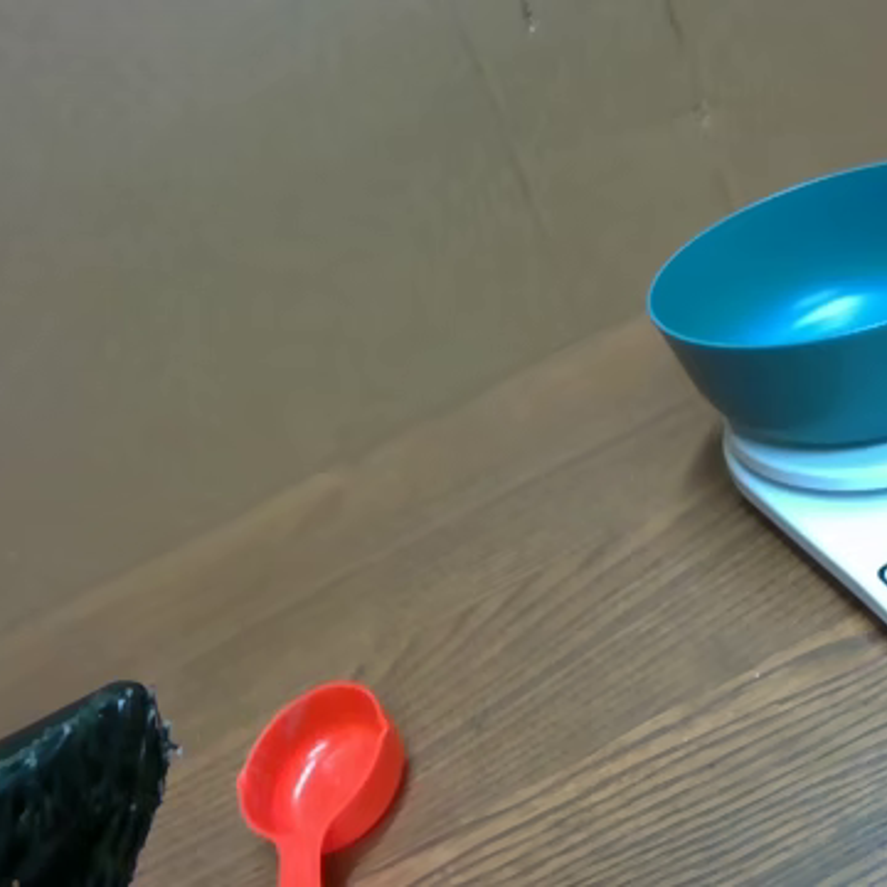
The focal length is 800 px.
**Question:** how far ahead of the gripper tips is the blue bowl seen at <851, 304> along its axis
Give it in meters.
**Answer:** 0.326 m.

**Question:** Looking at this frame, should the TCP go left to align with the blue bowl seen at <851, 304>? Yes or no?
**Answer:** No.

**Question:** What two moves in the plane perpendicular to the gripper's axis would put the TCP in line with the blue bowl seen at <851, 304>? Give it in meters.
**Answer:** Right 0.151 m / down 0.042 m.

